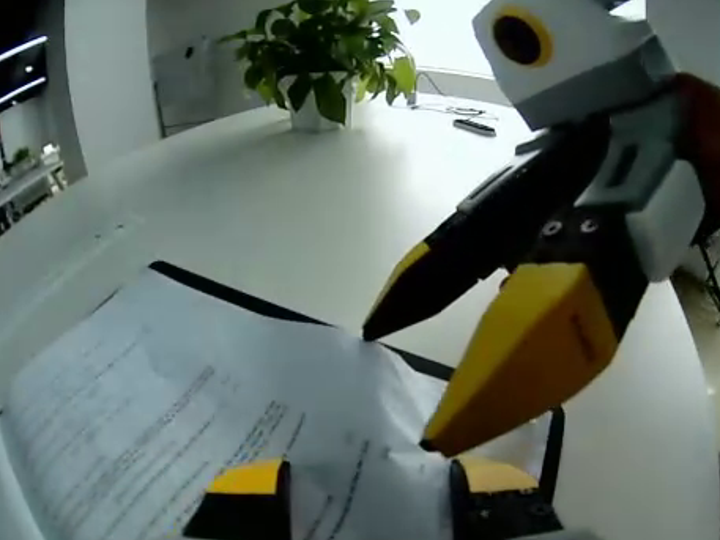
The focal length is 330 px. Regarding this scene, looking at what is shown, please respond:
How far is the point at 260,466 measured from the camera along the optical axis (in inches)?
3.68

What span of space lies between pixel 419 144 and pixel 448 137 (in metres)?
0.101

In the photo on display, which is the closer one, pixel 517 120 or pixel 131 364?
pixel 131 364

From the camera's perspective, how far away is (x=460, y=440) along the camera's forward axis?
0.202 ft

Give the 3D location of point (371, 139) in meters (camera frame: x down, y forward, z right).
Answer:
(-0.240, 0.574, 0.019)

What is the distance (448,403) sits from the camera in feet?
0.210

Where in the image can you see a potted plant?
(320, 60)

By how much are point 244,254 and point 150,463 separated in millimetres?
181

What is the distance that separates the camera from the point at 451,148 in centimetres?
53.1

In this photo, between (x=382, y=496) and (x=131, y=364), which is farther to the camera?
(x=131, y=364)

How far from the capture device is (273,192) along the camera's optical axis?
366mm

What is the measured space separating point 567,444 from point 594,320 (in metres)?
0.112

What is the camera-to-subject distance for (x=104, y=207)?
0.408 meters

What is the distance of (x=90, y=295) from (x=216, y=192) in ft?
0.673

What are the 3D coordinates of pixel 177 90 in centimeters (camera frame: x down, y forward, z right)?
(-179.0, 251.5, -174.5)

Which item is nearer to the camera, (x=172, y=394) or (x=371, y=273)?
(x=172, y=394)

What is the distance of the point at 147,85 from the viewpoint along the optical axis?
6.597ft

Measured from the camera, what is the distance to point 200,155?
57.2 cm
